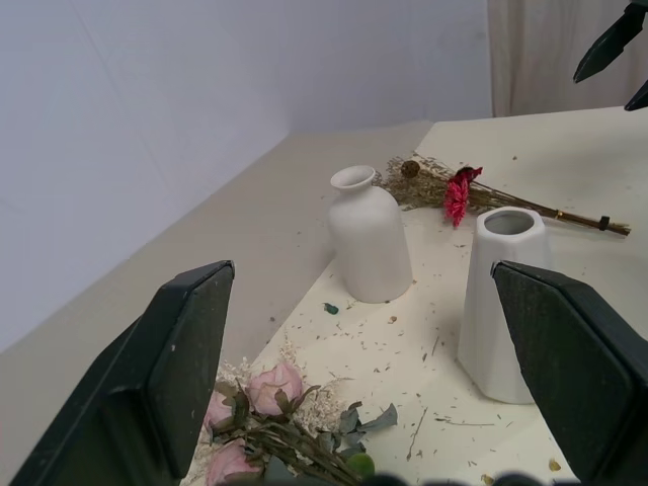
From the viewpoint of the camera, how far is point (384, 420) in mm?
320

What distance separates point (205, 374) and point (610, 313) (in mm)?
78

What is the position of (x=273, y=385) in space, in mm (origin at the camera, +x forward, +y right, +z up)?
(302, -38, -106)

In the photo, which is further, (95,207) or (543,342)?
(95,207)

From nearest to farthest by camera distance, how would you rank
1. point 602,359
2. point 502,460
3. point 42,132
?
point 602,359 → point 502,460 → point 42,132

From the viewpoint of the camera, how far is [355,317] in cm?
43.2

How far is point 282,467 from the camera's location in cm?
28.3

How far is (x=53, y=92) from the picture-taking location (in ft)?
1.955

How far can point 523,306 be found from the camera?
0.089 metres

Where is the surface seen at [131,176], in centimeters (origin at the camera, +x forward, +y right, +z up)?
(71.3, -34.8, 12.6)

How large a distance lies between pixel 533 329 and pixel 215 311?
70 millimetres

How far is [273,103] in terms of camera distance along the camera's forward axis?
40.40 inches

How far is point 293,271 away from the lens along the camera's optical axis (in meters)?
0.540

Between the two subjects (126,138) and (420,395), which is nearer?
(420,395)

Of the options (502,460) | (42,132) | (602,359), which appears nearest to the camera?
(602,359)

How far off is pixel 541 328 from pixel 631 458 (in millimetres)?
27

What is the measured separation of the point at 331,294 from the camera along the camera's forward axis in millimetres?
476

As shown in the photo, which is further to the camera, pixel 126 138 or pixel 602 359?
pixel 126 138

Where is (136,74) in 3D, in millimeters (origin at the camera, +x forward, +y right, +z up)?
(707, -338, 311)

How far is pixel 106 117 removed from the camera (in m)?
0.667

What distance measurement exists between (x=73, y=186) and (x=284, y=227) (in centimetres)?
34.4

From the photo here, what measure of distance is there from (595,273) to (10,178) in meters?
0.747

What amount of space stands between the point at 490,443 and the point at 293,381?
15.2cm
